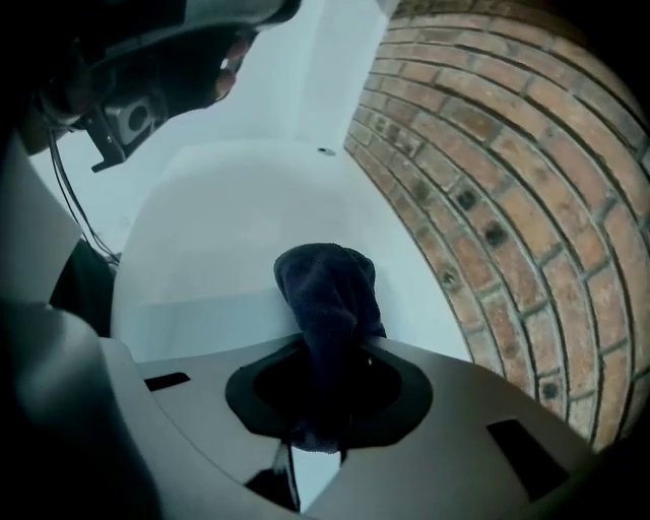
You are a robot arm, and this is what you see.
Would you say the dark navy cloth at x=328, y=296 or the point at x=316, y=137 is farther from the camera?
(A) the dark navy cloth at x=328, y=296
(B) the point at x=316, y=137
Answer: B
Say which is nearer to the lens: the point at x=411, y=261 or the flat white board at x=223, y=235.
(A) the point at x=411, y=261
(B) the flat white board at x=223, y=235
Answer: B
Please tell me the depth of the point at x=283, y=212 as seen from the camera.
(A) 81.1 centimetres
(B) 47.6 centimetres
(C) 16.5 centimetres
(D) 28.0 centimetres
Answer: D
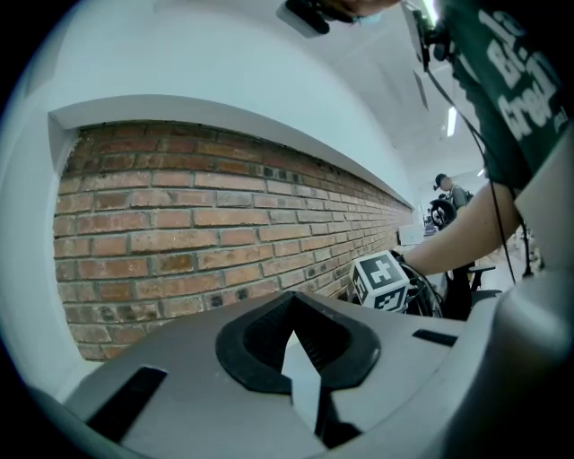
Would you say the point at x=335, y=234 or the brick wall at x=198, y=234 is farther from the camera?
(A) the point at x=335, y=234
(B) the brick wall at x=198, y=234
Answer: A
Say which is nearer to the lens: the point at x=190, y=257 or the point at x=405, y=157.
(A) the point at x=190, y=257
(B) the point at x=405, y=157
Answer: A
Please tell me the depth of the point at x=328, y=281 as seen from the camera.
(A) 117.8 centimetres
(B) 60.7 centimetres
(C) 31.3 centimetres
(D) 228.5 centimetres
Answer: B
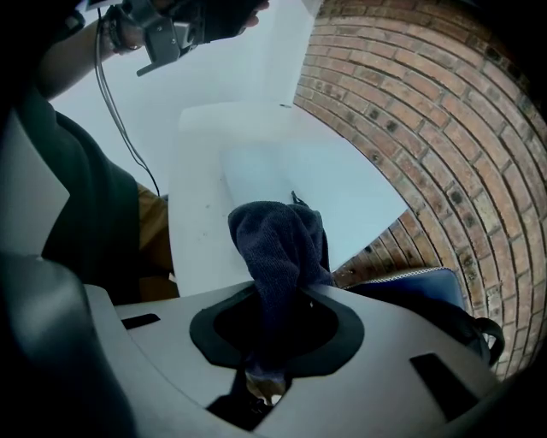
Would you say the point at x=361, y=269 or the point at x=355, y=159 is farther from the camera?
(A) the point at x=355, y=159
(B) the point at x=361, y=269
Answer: B
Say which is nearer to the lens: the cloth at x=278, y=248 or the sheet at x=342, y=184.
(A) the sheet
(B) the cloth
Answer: B
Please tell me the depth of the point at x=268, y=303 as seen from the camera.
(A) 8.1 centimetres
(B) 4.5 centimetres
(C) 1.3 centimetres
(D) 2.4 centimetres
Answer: A
